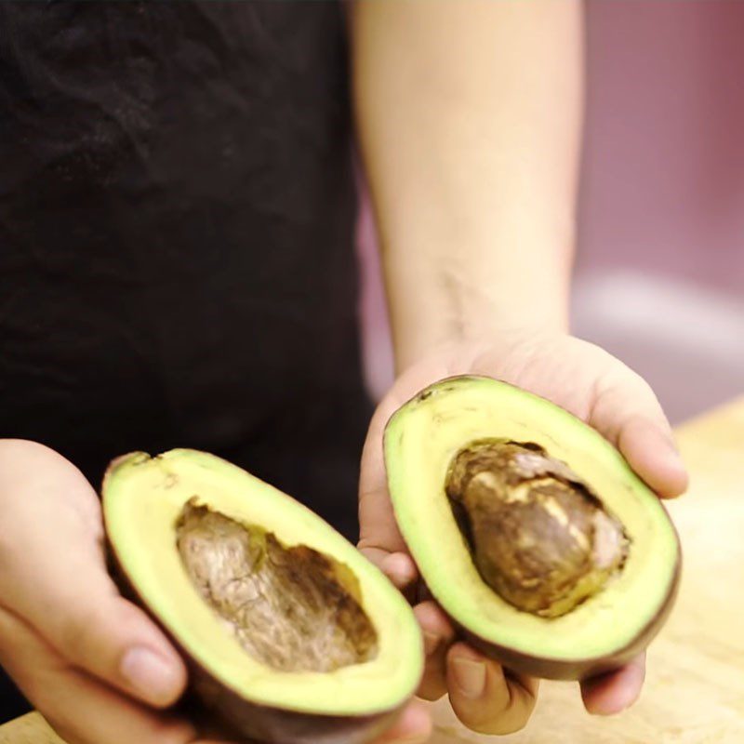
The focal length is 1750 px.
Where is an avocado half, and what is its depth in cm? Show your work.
Pixel: (529, 529)
Endpoints: (412, 401), (641, 649)
Apparent size = √((641 - 412)² + (649 - 401)²) = 338 px
Real size ≈ 10.8 cm
Distance = focal length · real size / apparent size = 1750 · 10.8 / 338 = 55.9 cm
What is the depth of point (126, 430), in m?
0.725
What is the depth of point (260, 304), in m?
0.757
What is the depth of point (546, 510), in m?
0.554
